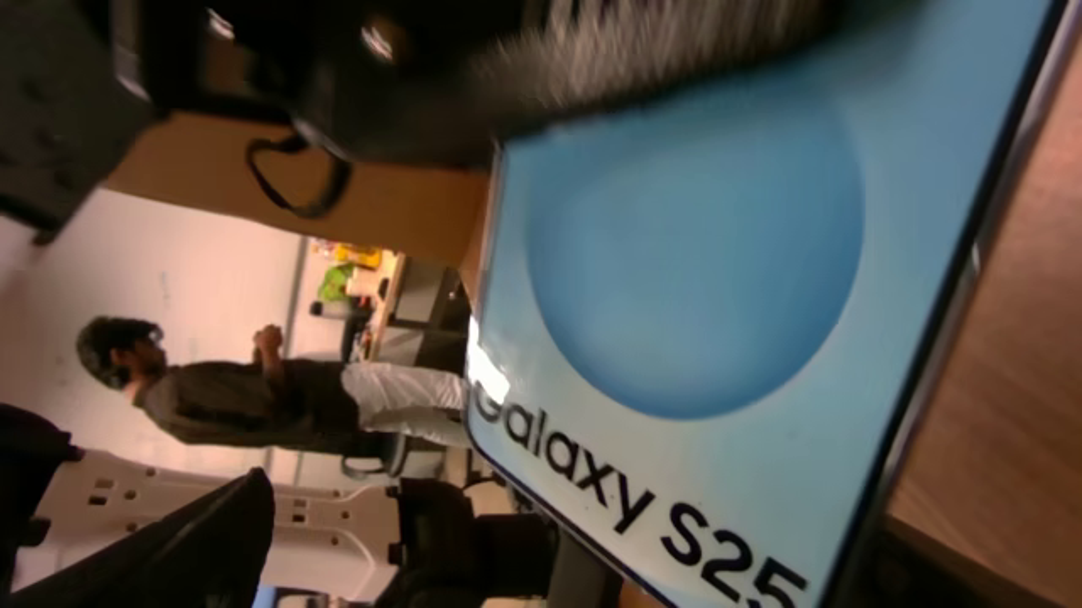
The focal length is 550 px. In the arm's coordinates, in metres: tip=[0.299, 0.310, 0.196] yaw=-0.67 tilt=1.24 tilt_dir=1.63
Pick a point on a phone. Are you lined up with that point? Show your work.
Phone: at (741, 227)
Spot straight below the gripper: (540, 503)
Error right in the picture ≈ 0.048 m
Error up in the picture ≈ 0.031 m
Picture right, in the arm's axes = (cos(yaw), sin(yaw)) = (cos(-0.67), sin(-0.67)) = (0.784, -0.621)
Picture up, in the arm's axes = (-sin(yaw), cos(yaw)) = (0.621, 0.784)
Move = error right × picture right + error up × picture up = 0.048 × (0.784, -0.621) + 0.031 × (0.621, 0.784) = (0.057, -0.006) m
Target = tip + move = (0.299, 0.310) + (0.057, -0.006) = (0.356, 0.304) m
Length of the move = √(0.057² + (-0.006)²) = 0.057 m
Lined up (within 0.02 m)? 0.057 ≥ 0.02, so no
